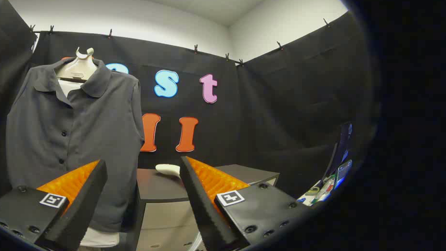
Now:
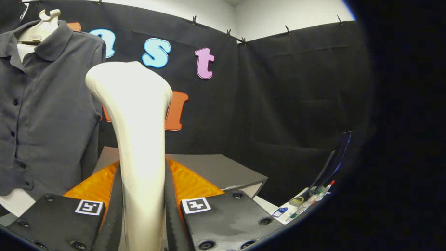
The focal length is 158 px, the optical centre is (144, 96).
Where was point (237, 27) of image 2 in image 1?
[233, 50]
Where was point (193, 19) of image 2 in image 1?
[195, 48]
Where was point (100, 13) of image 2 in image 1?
[112, 47]
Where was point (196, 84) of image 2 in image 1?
[203, 108]
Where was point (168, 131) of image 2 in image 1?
[182, 153]
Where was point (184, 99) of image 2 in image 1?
[194, 123]
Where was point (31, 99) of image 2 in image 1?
[81, 131]
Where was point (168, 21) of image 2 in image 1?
[173, 52]
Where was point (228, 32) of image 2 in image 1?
[226, 56]
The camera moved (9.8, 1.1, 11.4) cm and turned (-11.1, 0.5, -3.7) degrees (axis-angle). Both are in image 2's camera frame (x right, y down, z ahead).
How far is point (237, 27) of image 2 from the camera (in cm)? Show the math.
Match in image 1: (233, 50)
Lens distortion: too large to triangulate
Estimated depth ≈ 216.0 cm
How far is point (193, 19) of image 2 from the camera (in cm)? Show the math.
Match in image 1: (195, 48)
Lens distortion: too large to triangulate
Estimated depth ≈ 128.4 cm
